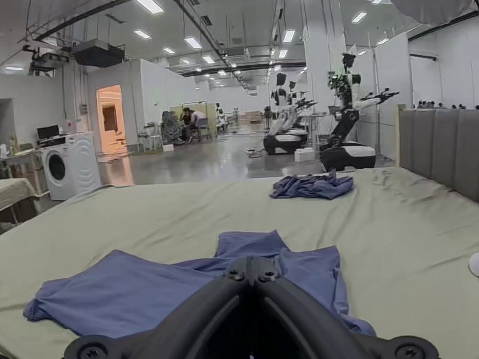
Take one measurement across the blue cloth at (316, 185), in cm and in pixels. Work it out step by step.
Physical size ≈ 34.7 cm
Opposite edges: (274, 185), (353, 185)
Apparent size = 353 − 274 = 79 px
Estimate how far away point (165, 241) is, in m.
0.628
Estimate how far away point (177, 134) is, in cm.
695.7
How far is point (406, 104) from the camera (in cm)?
240.8
